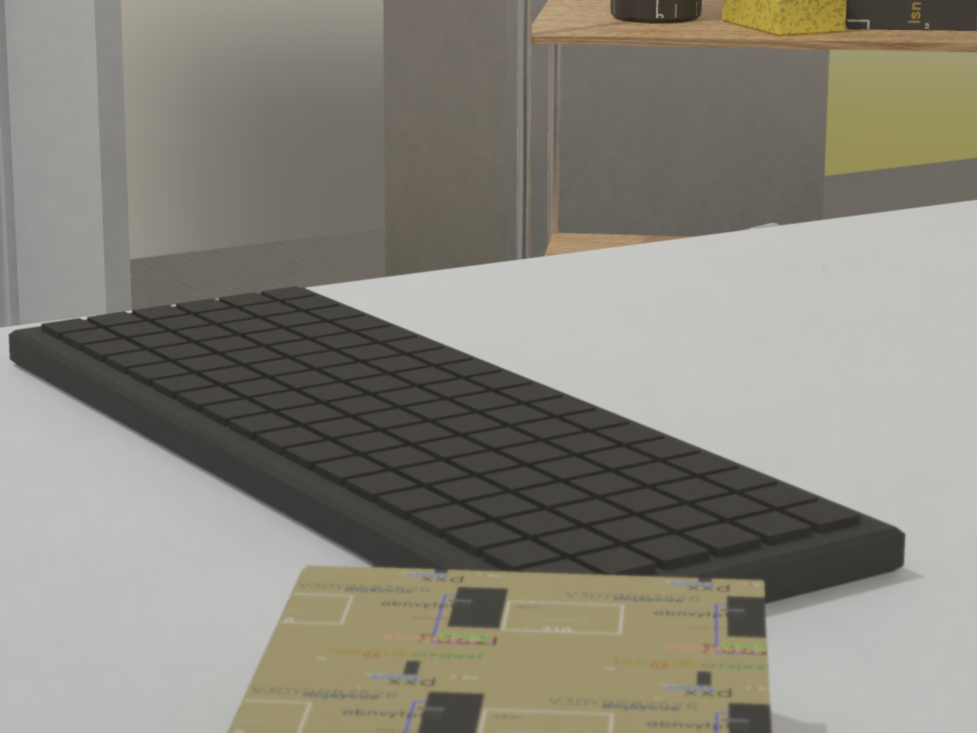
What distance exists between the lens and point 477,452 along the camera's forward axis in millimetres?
800

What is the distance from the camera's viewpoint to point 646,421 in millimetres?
890

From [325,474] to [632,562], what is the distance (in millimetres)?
123

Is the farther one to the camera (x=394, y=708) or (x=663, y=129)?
(x=663, y=129)

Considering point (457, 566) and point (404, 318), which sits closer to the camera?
point (457, 566)

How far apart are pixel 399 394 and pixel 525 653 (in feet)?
0.917

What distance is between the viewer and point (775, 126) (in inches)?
138.60

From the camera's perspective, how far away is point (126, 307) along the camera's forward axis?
4.470ft

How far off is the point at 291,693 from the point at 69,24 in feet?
2.918

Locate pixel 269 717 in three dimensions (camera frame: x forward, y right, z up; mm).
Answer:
(554, -48, -78)

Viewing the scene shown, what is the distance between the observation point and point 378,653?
1.936 feet

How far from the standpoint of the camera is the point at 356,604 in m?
0.621

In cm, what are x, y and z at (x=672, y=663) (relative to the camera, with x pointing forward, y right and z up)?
(58.5, 4.3, -6.9)

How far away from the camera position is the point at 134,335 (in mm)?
937

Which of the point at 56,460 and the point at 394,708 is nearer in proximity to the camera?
the point at 394,708

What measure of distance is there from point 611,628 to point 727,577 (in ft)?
0.342

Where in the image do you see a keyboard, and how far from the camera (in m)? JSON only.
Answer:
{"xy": [441, 449], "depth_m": 0.800}

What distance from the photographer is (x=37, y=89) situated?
152.8 centimetres
